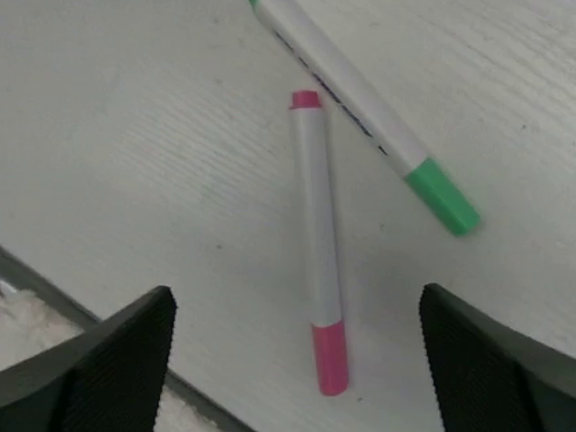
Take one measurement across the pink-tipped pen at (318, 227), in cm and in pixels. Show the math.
True size ≈ 12.3 cm
Endpoints: (306, 90), (333, 395)
Size in pixels = √((333 - 306)² + (395 - 90)²) = 306 px
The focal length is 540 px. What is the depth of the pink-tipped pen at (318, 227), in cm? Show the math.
Distance from the camera = focal length × true size / size in pixels = 540 × 12.3 / 306 = 21.7 cm
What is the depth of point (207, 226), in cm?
22.9
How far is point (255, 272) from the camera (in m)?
0.227
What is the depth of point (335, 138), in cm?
21.0
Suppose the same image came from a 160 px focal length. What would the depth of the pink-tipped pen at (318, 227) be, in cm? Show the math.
Distance from the camera = focal length × true size / size in pixels = 160 × 12.3 / 306 = 6.4 cm
